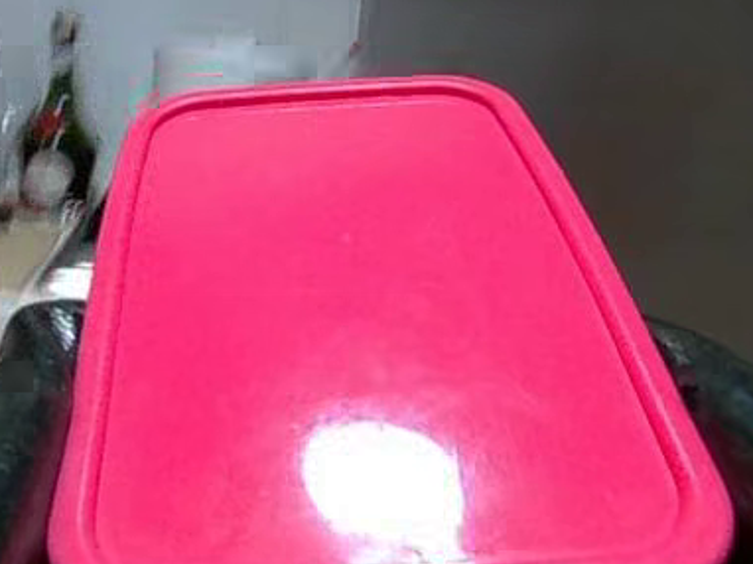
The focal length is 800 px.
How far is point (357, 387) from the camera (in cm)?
7.5
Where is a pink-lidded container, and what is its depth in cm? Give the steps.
Pixel: (393, 495)
Edges: (72, 426), (689, 421)
Apparent size = √((689 - 72)² + (426 - 421)²) = 617 px
Physical size ≈ 5.4 cm
Depth = focal length × physical size / apparent size = 800 × 5.4 / 617 = 7.0 cm
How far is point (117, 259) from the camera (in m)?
0.09
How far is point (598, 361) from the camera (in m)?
0.07
